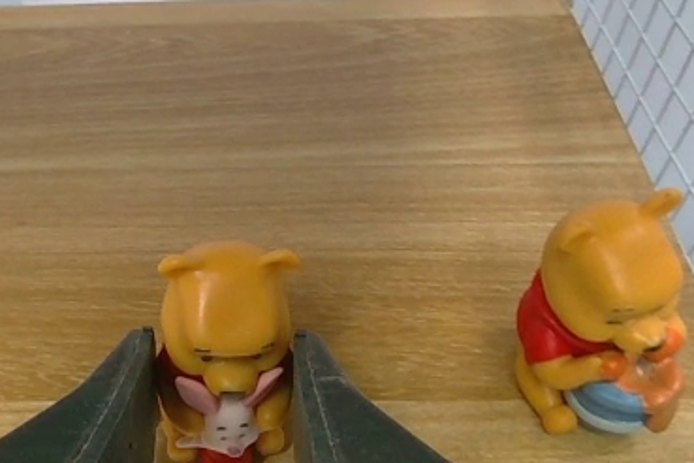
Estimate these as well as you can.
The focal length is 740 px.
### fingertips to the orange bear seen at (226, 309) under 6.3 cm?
yes

